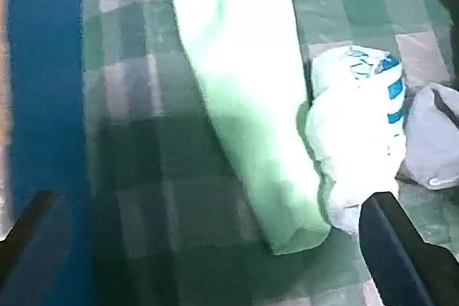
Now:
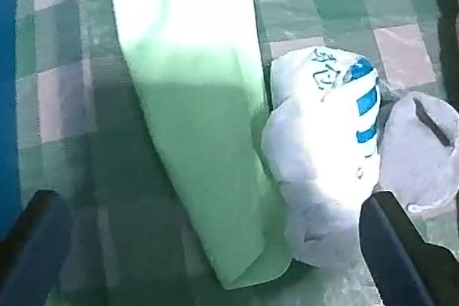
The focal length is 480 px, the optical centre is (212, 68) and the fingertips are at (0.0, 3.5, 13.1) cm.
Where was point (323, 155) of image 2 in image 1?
[359, 135]
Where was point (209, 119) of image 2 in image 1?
[259, 107]
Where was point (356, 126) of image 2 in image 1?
[387, 109]
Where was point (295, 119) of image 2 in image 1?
[333, 105]
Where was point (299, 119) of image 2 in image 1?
[338, 105]
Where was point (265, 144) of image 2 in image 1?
[308, 128]
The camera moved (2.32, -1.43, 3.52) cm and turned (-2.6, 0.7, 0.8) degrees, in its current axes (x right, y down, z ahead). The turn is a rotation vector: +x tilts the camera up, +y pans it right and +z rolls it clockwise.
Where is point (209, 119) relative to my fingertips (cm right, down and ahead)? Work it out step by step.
In image 1: (259, 107)
Lens distortion: small
Without the rotation = (259, 107) rotated by (2.6, -0.7, -0.8) degrees = (253, 84)
Shift in x = 253 - 209 = 44 px
Pixels from centre = 253 - 212 = 41 px
Depth = (focal length * move right - pixels from centre * move ahead) / shift = (480 * 2.32 - 41 * 3.52) / 44 = (1113.6 - 144.32) / 44 = 969.28 / 44 = 22.0 cm
Right of the camera = (x - centre x) * depth / focal length = (209 - 212) * 22.0 / 480 = -0.1 cm
Down from the camera = (y - centre y) * depth / focal length = (119 - 68) * 22.0 / 480 = 2.3 cm
Offset = (right, down, depth) - fingertips = (-0.1, 2.3, 22.0) - (0.0, 3.5, 13.1) = (-0.1, -1.2, 8.9) cm
Between the fingers? no
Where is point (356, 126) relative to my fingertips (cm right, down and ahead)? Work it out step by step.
In image 1: (387, 109)
Lens distortion: small
Without the rotation = (387, 109) rotated by (2.6, -0.7, -0.8) degrees = (380, 85)
Shift in y = 85 - 126 = -41 px
Pixels from centre = 85 - 68 = 17 px
Depth = (focal length * move down - pixels from centre * move ahead) / shift = (480 * (-1.43) - 17 * 3.52) / (-41) = (-686.4 - 59.84) / (-41) = -746.24 / (-41) = 18.2 cm
Right of the camera: about 5.7 cm
Down from the camera: about 2.3 cm
Offset = (right, down, depth) - fingertips = (5.7, 2.3, 18.2) - (0.0, 3.5, 13.1) = (5.7, -1.2, 5.1) cm
Between the fingers? no
